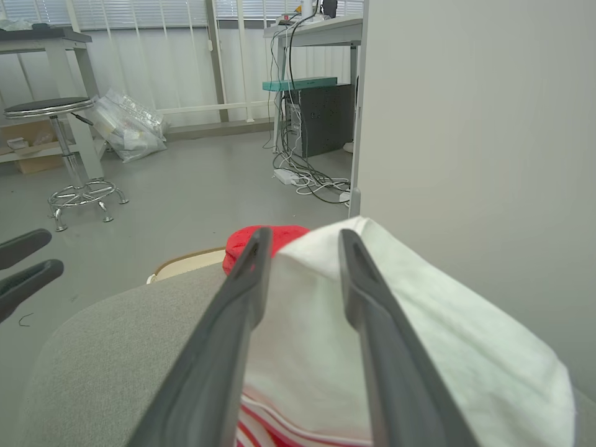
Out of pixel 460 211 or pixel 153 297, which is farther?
pixel 460 211

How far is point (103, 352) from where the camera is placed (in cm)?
35.1

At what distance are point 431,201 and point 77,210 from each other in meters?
1.861

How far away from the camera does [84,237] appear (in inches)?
56.96

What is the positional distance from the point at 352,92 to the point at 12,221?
7.183 ft

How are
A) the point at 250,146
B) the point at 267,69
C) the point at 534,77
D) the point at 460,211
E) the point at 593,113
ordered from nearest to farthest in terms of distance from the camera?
1. the point at 593,113
2. the point at 534,77
3. the point at 460,211
4. the point at 250,146
5. the point at 267,69

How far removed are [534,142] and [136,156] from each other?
2.632 metres

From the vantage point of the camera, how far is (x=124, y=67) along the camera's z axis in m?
2.489

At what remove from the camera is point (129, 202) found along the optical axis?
1757 millimetres

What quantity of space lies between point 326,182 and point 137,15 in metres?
2.123

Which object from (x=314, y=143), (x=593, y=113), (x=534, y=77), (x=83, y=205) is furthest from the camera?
(x=314, y=143)

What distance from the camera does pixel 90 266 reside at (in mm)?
1239

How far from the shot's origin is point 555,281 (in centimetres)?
50.5

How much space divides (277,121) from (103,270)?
1.473m

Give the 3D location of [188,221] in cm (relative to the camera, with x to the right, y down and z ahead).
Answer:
(-52.5, -0.8, 147.0)

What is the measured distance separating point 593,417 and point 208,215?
4.771ft

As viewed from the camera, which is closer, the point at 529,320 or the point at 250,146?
the point at 529,320

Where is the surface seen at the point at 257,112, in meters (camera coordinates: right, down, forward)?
(-0.408, -1.115, 3.030)

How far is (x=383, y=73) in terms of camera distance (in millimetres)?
796

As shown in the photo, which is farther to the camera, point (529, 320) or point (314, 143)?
point (314, 143)

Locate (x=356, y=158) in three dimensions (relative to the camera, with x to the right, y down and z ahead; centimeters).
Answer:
(19.2, -21.9, 100.4)

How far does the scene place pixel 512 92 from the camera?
19.86 inches

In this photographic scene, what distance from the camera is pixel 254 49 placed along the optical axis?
2.776 meters
